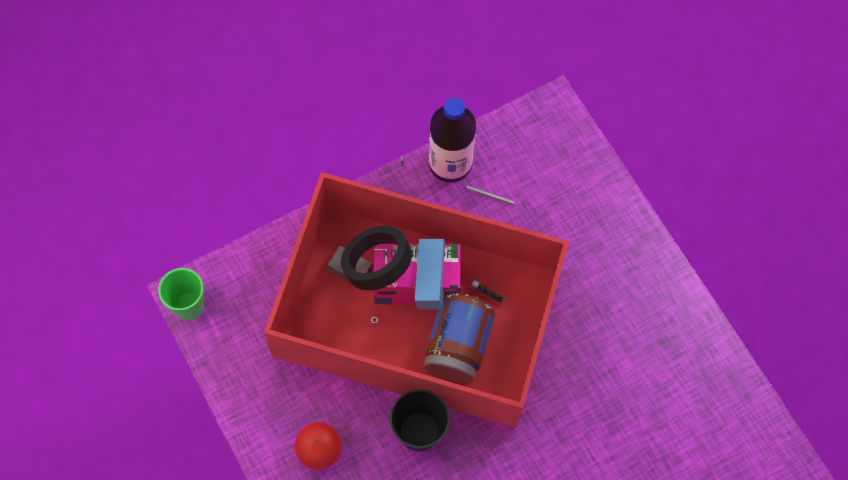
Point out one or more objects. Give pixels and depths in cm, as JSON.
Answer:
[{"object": "block", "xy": [430, 274], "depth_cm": 196.2}, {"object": "bottle", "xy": [452, 141], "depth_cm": 199.1}]

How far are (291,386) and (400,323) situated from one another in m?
0.19

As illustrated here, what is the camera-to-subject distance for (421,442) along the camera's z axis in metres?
1.97

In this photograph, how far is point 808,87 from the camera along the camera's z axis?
9.760 ft

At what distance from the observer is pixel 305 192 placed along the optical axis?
287.1cm

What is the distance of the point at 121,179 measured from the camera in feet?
9.44

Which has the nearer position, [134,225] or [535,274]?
[535,274]

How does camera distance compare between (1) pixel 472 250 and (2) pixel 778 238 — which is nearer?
(1) pixel 472 250

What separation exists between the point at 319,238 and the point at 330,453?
352 millimetres

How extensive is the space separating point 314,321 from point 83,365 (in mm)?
878

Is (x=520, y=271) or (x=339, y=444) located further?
(x=520, y=271)

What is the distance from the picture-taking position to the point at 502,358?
6.619 ft

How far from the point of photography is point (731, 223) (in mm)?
2856

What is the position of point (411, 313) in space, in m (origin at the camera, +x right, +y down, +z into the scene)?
(-0.019, 0.111, 2.041)

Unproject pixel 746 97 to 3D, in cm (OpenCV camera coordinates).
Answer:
(71.0, -31.4, 296.4)

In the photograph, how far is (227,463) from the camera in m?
2.66

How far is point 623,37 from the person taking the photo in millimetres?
3015

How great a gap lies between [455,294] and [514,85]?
109.1 cm
